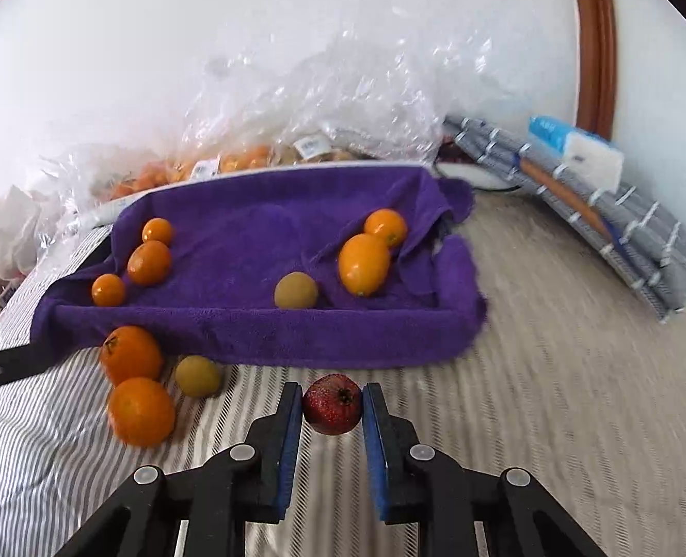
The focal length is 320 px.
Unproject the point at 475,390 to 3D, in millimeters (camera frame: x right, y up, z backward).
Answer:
(72, -59, -153)

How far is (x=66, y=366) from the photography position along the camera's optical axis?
0.182 meters

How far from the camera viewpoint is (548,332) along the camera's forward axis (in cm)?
17.7

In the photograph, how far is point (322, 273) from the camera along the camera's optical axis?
0.223 m

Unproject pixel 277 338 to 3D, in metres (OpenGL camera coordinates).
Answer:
(-0.034, -0.031, -0.161)

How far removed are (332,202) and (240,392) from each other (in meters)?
0.205

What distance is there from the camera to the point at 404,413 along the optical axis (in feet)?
0.483

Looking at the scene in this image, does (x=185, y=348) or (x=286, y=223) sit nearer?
(x=185, y=348)

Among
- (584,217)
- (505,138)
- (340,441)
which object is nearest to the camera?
(340,441)

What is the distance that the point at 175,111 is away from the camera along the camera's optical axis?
1.410 ft

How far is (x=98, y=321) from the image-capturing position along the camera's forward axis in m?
0.177

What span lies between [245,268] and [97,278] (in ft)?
0.513

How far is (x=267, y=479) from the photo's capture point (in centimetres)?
6.4

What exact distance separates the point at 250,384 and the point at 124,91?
0.569 metres

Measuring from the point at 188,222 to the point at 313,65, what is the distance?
11.09 inches

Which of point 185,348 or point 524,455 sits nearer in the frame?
point 524,455

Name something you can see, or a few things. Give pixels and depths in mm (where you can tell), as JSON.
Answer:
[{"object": "brownish fruit", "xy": [198, 375], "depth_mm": 155}, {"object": "small red fruit", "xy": [332, 403], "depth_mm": 104}, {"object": "blue-white pack", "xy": [592, 158]}, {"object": "purple towel", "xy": [264, 228], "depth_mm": 286}]

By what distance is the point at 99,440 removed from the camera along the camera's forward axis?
5.32 inches
